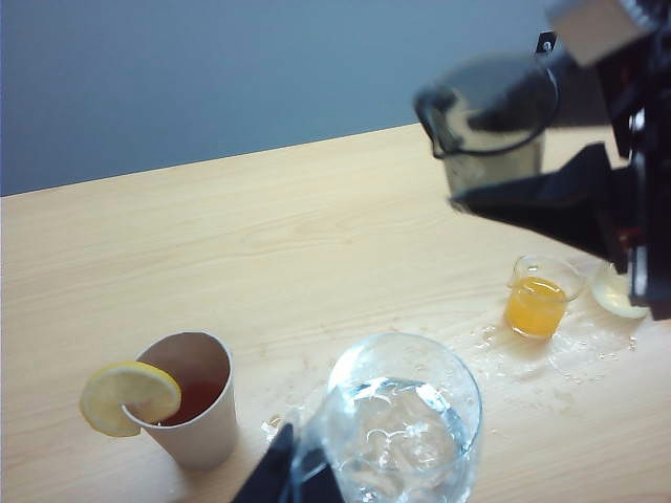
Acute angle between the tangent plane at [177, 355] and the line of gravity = 12°
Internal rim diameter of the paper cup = 7.0 cm
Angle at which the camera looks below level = 43°
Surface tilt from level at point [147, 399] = 78°
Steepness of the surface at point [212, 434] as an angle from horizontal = 82°
